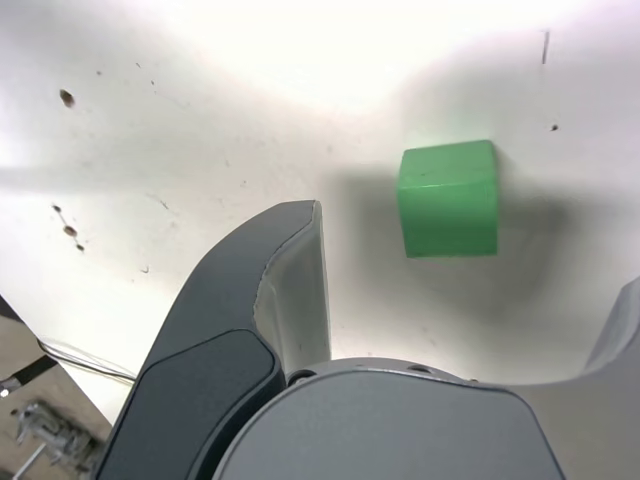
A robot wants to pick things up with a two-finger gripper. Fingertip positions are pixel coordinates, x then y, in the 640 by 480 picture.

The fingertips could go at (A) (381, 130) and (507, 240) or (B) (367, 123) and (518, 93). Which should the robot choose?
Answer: A

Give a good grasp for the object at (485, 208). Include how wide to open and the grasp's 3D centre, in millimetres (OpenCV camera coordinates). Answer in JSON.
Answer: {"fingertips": [[383, 196], [519, 181]], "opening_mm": 61, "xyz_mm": [61, -24, 182]}

